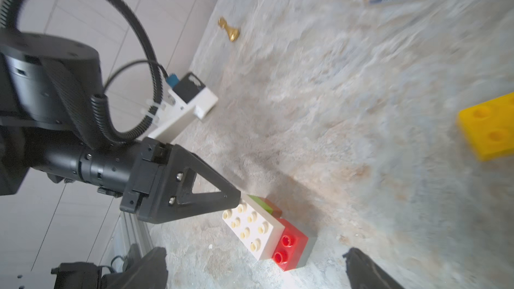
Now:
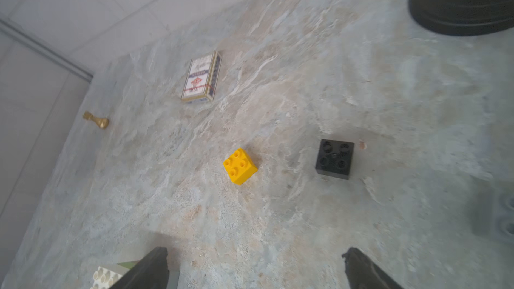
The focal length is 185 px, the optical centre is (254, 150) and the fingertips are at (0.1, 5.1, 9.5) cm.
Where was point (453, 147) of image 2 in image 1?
out of view
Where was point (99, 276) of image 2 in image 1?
[236, 205]
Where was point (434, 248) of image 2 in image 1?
out of view
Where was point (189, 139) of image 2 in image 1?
[362, 63]
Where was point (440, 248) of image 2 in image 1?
out of view
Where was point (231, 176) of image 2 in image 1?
[474, 141]
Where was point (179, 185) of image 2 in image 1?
[332, 127]
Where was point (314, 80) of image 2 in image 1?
out of view
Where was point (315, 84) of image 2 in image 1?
out of view
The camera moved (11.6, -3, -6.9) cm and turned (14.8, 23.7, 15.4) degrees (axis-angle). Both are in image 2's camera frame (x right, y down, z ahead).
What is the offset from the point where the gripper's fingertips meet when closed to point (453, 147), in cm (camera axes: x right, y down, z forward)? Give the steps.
Match in image 1: out of view, so can't triangulate
Estimated depth ≈ 16.5 cm
Right of the camera = (x - centre x) · depth / focal length = (453 - 254) · 16.5 / 185 = 17.7 cm
Down from the camera = (y - centre y) · depth / focal length = (147 - 150) · 16.5 / 185 = -0.3 cm
From the fingertips = (right, down, depth) - fingertips = (17.7, -0.3, 16.5) - (0.1, 5.1, 9.5) = (17.6, -5.4, 7.0) cm
If I closed now, would that point be between the fingertips? no
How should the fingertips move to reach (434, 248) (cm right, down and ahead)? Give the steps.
Match in image 1: out of view, so can't triangulate
Estimated depth ≈ 15.0 cm
Right of the camera ≈ 14.7 cm
Down from the camera ≈ 7.4 cm
From the fingertips = (right, down, depth) - fingertips = (14.7, 7.4, 15.0) - (0.1, 5.1, 9.5) = (14.6, 2.3, 5.5) cm
If I closed now, would that point be between the fingertips? no
